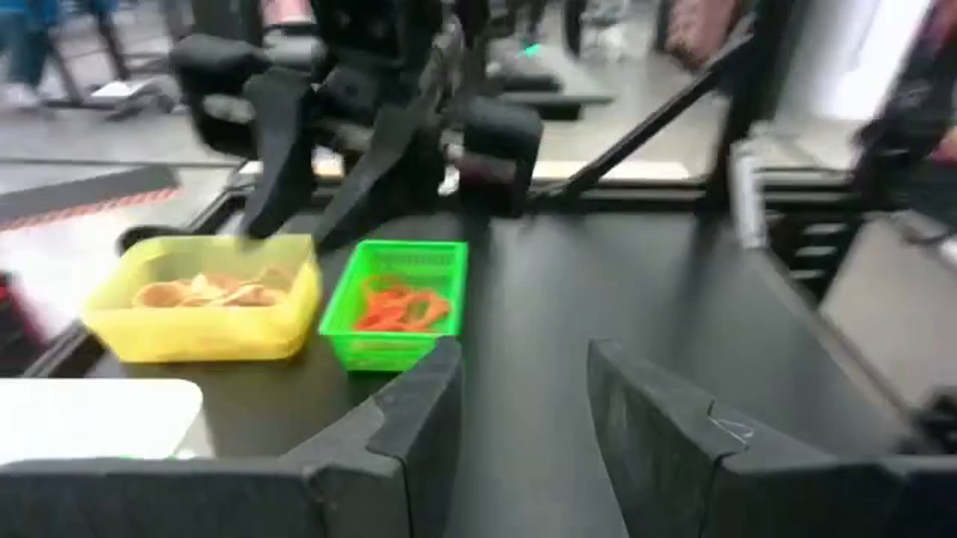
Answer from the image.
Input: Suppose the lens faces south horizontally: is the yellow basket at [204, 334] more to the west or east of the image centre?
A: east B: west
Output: A
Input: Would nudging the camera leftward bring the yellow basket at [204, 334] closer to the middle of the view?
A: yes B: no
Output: A
